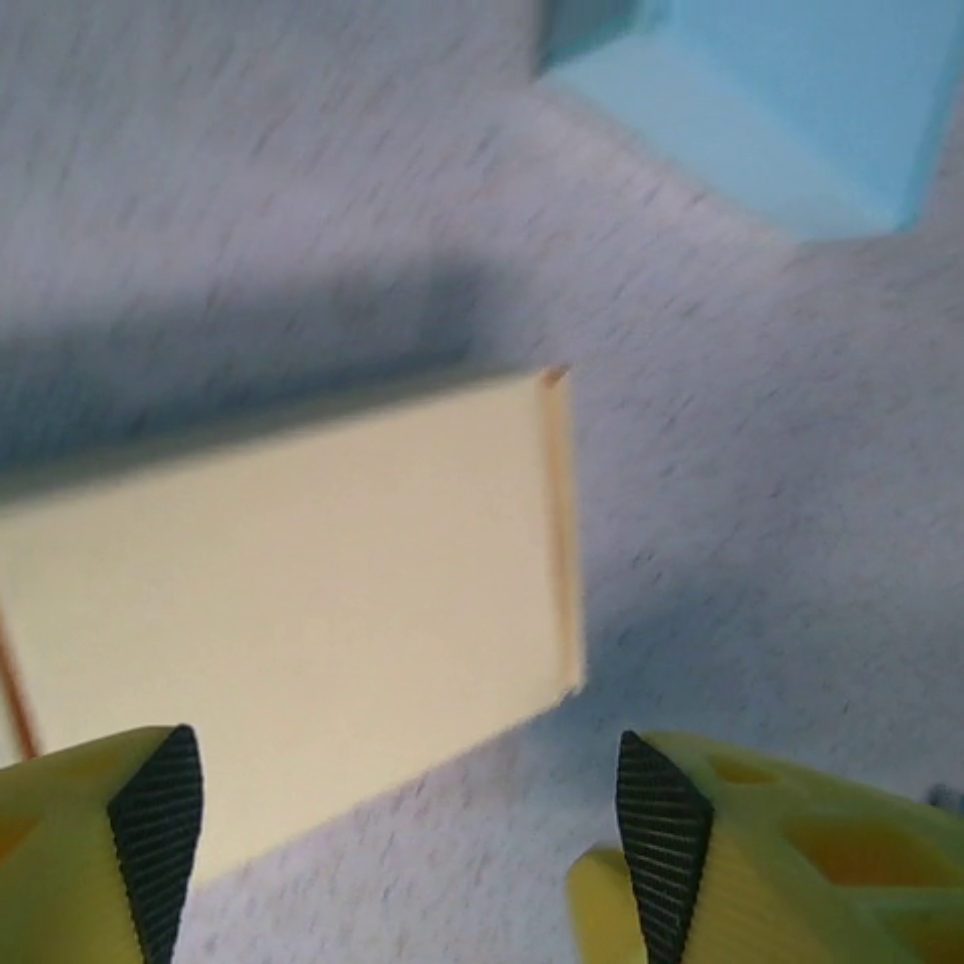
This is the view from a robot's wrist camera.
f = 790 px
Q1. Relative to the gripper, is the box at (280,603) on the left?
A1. Yes

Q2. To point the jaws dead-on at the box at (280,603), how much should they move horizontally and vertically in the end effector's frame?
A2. 0.030 metres left; 0.034 metres down

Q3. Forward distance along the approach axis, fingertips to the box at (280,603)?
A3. ~0.080 metres

